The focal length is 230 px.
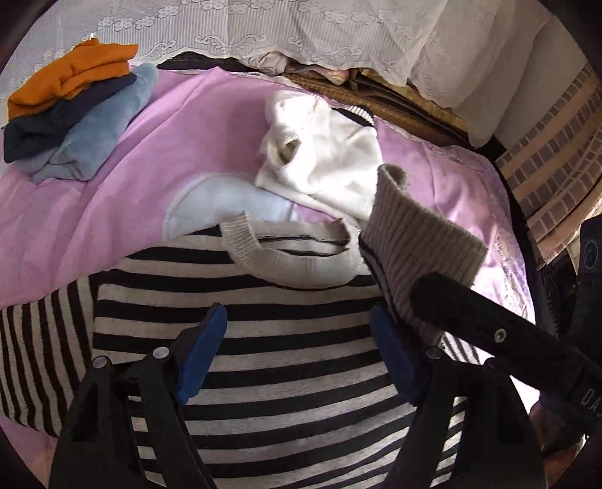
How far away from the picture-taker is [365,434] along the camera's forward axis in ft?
0.48

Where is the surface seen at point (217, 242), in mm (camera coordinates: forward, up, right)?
(211, 5, -76)

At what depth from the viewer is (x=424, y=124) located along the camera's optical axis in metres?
0.54

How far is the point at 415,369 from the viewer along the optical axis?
0.07 metres

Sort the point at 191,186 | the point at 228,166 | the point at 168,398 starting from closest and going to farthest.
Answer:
1. the point at 168,398
2. the point at 191,186
3. the point at 228,166

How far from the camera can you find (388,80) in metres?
0.42

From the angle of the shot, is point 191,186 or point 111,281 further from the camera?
point 191,186

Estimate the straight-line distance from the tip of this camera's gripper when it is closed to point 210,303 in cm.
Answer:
9.0

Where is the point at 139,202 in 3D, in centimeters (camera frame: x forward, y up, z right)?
(21.3, 5.1, -18.0)

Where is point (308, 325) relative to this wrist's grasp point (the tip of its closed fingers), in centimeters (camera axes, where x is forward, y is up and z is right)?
(6.6, -3.5, 1.0)

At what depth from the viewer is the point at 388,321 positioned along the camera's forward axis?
0.315 ft

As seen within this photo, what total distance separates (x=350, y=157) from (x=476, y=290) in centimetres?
30.8

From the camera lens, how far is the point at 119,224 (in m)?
0.19

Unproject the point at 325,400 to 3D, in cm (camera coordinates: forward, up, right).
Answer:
(16.3, -12.9, 2.3)

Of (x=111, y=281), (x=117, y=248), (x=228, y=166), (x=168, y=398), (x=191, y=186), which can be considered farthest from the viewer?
(x=228, y=166)

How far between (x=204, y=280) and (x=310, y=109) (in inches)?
11.35

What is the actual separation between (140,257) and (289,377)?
0.552 feet

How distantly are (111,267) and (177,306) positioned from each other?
84 millimetres

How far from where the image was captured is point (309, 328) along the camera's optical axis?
0.641ft

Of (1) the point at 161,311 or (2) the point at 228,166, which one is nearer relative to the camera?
(1) the point at 161,311

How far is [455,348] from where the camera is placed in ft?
0.77

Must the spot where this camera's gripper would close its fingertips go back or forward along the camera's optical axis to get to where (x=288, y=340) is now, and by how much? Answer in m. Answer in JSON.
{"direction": "forward", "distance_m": 0.053}

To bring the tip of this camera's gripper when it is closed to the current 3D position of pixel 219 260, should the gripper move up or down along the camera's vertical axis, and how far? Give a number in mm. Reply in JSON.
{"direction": "up", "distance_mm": 23}

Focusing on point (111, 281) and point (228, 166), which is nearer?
point (111, 281)

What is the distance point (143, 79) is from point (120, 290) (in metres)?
0.35

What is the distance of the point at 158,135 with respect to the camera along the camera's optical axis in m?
0.27

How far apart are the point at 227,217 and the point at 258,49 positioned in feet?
1.51
